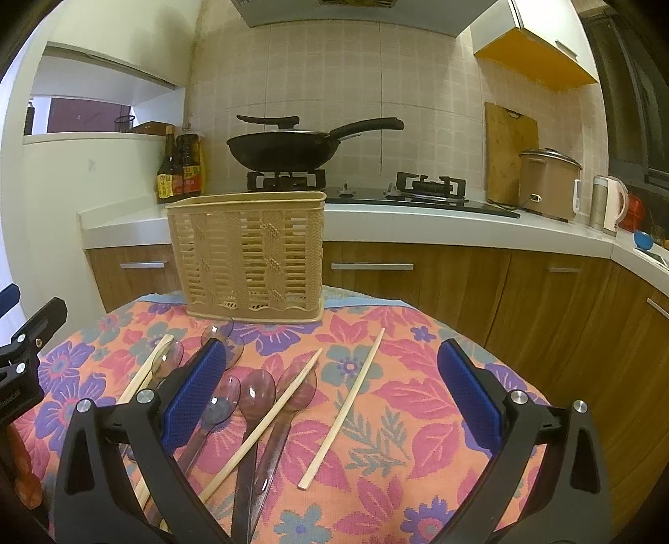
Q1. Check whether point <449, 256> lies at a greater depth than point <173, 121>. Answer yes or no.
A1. no

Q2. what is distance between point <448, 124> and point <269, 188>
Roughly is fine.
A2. 77 cm

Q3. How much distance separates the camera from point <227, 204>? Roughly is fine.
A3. 24 cm

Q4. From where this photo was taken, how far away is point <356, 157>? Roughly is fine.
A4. 92 cm

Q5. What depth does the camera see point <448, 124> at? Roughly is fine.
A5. 85 cm

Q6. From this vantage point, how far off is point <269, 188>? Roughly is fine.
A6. 65 cm

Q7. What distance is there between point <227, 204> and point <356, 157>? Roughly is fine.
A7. 79 cm

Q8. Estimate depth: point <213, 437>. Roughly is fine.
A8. 15 cm

